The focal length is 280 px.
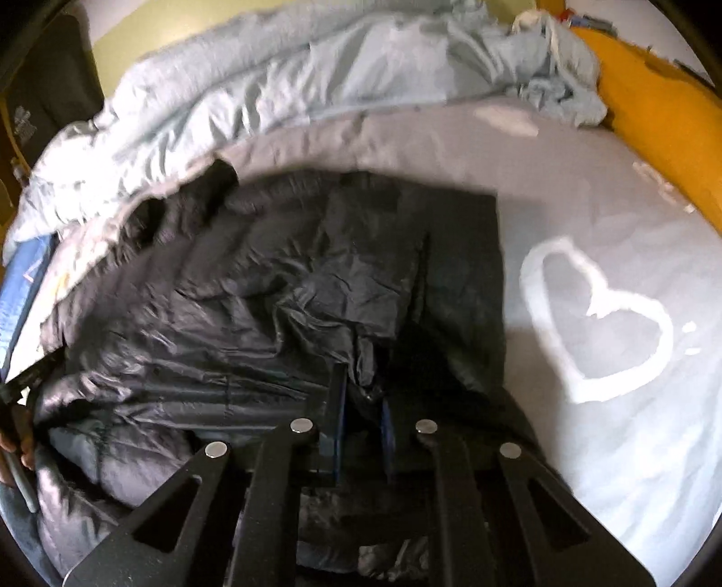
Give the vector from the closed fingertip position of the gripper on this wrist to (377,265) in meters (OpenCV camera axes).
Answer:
(0.007, -0.054, 0.004)

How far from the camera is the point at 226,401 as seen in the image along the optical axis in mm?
123

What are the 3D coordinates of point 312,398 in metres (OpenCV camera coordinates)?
(-0.021, 0.043, 0.118)

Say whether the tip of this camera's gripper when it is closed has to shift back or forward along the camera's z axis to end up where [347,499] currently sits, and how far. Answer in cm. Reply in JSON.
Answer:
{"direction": "back", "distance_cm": 3.7}

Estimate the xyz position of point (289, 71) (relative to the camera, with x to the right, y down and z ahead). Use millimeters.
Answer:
(-112, -367, 320)

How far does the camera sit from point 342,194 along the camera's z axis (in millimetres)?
181

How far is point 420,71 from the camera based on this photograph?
0.320 m

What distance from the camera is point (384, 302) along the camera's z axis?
0.407 feet

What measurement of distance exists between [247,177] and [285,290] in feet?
0.798

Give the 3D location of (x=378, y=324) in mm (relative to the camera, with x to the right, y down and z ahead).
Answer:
(8, 10, 121)

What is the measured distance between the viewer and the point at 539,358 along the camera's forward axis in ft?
0.402

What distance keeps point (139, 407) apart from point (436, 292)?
0.193 m

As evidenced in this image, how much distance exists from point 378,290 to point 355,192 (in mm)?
90

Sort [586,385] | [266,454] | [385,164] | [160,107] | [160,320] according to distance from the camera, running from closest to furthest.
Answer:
[266,454] → [586,385] → [160,320] → [385,164] → [160,107]

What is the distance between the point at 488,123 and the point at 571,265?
27.7cm

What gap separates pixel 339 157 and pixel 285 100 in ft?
0.599

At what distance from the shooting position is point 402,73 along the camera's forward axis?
0.326m

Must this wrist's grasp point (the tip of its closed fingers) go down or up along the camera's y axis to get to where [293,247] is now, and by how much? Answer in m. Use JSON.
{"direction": "up", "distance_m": 0.066}

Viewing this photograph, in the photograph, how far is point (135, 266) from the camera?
17.5cm

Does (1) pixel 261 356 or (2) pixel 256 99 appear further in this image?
(2) pixel 256 99

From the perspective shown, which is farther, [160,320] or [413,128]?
[413,128]

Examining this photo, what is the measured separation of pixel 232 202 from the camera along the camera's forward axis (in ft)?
0.714

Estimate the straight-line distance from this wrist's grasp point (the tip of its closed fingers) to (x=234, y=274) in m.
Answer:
0.087

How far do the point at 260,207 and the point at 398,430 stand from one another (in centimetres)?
19.0

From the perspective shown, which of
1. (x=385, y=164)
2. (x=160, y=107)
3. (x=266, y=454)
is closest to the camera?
(x=266, y=454)

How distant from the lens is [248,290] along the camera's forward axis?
138 mm

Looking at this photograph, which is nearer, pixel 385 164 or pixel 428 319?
pixel 428 319
